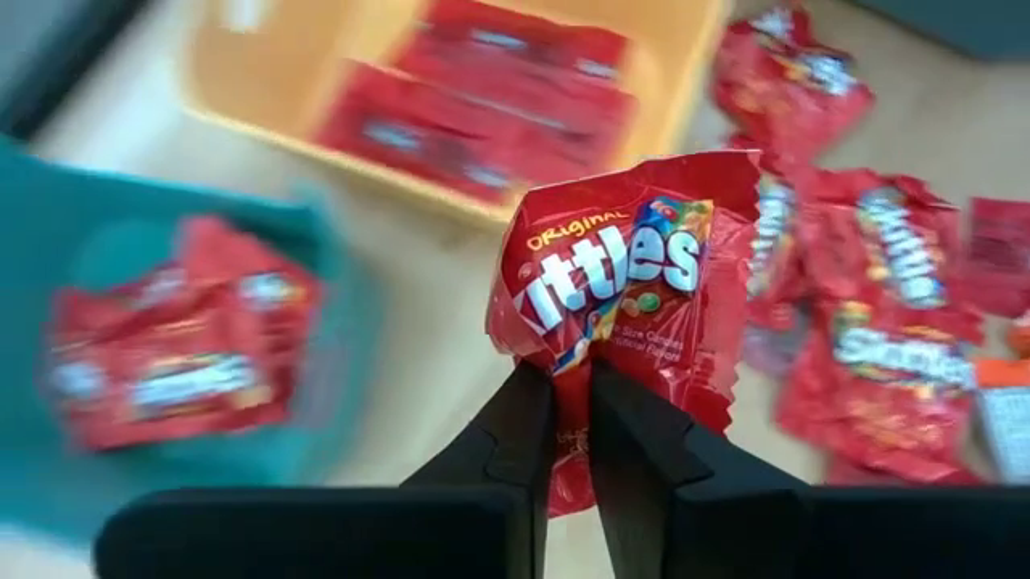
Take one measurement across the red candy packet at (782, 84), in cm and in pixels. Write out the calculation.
Physical size ≈ 5.3 cm
Edges: (740, 127), (822, 45)
Apparent size = √((822 - 740)² + (127 - 45)²) = 116 px
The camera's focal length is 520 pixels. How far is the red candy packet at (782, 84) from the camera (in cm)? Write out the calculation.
Distance from the camera = focal length · physical size / apparent size = 520 · 5.3 / 116 = 23.8 cm
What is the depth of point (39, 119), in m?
0.304
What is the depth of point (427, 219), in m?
0.268
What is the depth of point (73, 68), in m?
0.304
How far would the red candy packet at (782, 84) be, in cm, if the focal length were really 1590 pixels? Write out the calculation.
Distance from the camera = focal length · physical size / apparent size = 1590 · 5.3 / 116 = 72.6 cm
